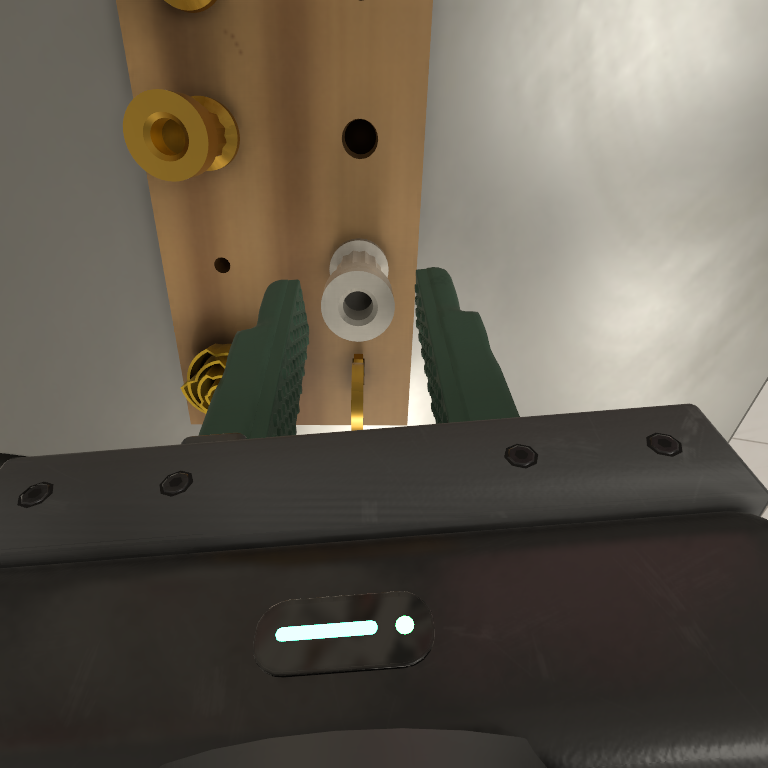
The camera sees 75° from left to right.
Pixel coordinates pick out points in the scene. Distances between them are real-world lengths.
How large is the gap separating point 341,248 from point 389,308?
0.05 m

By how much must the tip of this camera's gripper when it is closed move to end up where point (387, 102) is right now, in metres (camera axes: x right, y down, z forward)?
(0.009, -0.075, 0.018)

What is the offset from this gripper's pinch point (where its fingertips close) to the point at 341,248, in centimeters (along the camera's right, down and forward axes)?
(-0.9, -2.7, 3.6)

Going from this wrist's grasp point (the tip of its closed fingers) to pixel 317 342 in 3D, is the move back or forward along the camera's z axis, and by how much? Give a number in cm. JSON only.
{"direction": "forward", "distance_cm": 6.0}

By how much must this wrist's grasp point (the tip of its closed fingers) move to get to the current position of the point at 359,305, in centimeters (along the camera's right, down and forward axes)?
(-0.1, -0.1, 1.2)

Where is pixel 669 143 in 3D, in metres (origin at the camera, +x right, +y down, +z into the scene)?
(0.128, -0.108, 0.224)

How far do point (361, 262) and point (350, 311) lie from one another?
22 millimetres

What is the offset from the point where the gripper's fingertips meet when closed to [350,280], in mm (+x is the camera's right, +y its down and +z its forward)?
(-3, -6, -4)

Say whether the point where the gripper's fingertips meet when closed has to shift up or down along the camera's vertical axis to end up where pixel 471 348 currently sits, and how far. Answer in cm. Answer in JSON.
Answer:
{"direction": "down", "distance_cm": 1.8}

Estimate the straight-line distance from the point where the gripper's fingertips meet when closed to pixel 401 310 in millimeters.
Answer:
57

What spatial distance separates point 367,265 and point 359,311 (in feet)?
0.06

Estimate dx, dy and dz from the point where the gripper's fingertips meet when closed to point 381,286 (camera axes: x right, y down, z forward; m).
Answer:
(0.007, -0.004, -0.002)

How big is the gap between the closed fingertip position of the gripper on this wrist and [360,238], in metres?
0.05

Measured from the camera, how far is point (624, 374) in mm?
278

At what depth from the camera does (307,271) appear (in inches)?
8.12

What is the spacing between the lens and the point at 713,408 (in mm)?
291

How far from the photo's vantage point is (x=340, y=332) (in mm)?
166

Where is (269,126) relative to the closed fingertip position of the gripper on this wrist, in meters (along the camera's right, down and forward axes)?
(-0.034, -0.067, 0.020)

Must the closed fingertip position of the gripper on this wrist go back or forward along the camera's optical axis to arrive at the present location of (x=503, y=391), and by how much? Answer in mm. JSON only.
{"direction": "back", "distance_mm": 58}

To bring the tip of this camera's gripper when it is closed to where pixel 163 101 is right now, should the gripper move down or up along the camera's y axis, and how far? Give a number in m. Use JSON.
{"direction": "up", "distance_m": 0.053}
